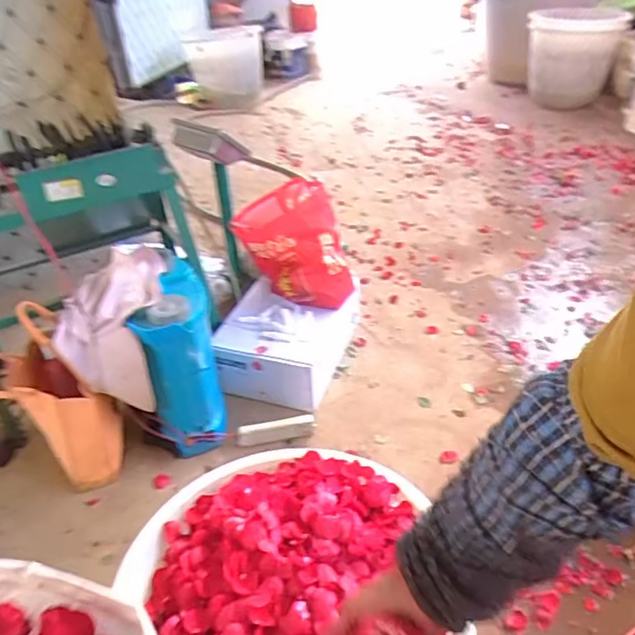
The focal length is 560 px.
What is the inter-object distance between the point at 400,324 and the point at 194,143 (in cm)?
94.2

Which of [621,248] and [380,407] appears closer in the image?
[380,407]

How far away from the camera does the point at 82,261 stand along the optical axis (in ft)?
7.336

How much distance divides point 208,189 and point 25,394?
158.9 cm

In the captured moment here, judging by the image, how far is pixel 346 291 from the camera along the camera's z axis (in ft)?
6.004

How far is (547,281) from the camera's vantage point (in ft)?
7.593

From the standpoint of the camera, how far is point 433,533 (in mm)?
461

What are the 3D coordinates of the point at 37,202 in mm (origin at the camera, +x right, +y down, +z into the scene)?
(-746, -306, 1505)

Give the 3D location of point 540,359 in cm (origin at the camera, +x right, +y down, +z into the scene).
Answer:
(74.9, 14.0, 189.9)

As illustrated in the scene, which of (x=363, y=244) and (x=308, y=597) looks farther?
(x=363, y=244)

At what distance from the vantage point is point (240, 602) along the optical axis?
85.3 centimetres

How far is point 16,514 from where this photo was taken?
143.6 cm

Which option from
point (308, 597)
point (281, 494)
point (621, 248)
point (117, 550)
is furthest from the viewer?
point (621, 248)

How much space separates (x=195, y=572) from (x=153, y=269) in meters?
0.770

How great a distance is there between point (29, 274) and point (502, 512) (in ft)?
7.092

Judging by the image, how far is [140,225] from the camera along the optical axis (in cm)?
183.2

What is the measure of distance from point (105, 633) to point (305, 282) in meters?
1.402

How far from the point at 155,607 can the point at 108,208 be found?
1139mm

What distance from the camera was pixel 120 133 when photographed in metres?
1.477

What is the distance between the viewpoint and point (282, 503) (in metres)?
0.983

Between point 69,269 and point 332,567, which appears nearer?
point 332,567

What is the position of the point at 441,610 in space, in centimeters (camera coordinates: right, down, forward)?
(10.3, 24.4, 46.9)

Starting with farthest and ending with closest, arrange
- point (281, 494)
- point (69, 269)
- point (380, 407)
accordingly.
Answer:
1. point (69, 269)
2. point (380, 407)
3. point (281, 494)
